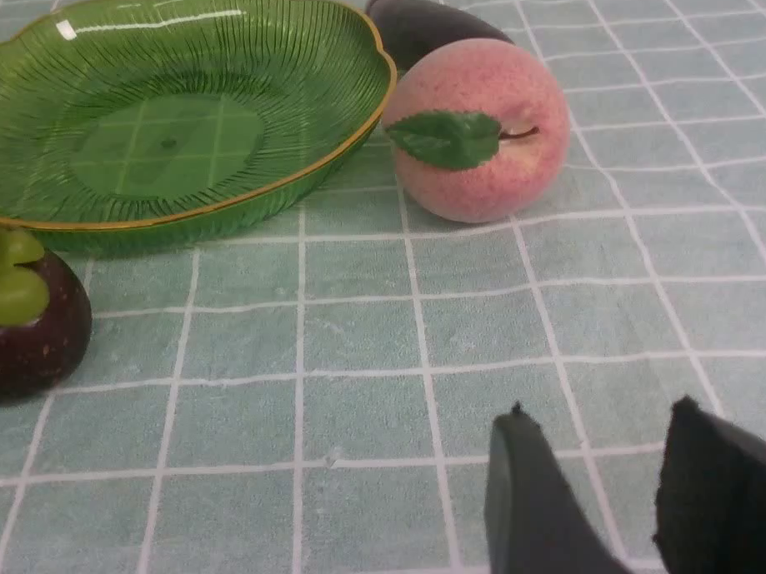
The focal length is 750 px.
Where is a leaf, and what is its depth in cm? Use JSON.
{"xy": [447, 137], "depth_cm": 30.6}
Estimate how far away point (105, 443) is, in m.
0.274
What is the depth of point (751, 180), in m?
0.351
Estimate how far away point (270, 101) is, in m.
0.444
